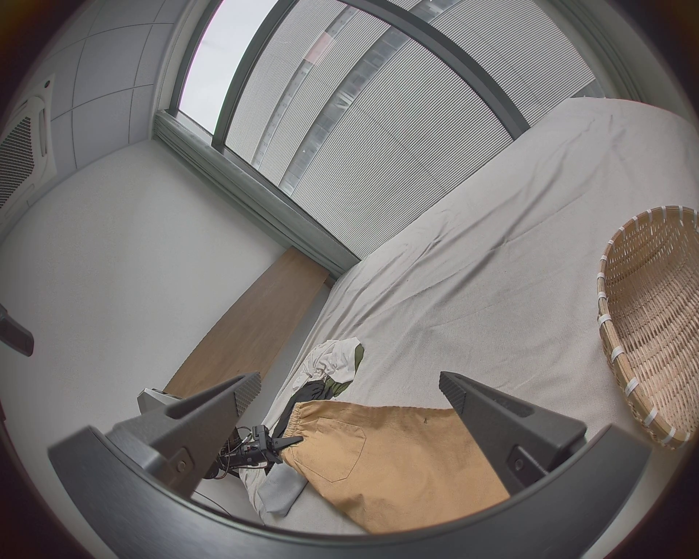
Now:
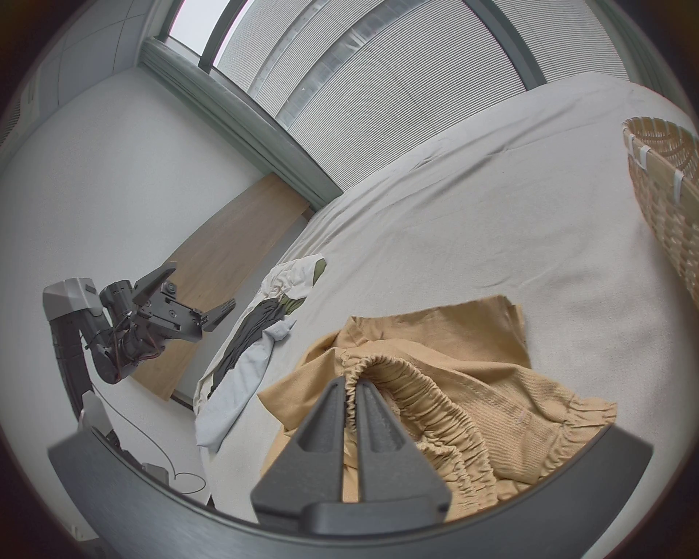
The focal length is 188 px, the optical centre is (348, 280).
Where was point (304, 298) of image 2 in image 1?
[349, 382]
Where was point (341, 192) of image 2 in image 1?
[356, 260]
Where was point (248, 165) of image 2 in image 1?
[269, 241]
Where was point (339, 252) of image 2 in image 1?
[373, 338]
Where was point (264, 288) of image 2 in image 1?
[307, 369]
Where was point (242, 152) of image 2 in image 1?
[262, 229]
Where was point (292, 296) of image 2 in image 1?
[338, 379]
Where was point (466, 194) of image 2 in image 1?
[477, 296]
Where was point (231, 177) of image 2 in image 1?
[256, 255]
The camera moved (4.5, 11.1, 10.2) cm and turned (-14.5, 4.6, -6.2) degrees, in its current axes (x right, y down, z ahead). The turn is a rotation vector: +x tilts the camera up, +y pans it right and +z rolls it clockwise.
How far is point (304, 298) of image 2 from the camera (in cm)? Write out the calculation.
Same point in image 1: (349, 382)
Lens distortion: too large to triangulate
Depth: about 47.0 cm
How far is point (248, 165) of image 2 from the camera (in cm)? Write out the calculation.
Same point in image 1: (269, 241)
Lens distortion: too large to triangulate
Depth: about 118.2 cm
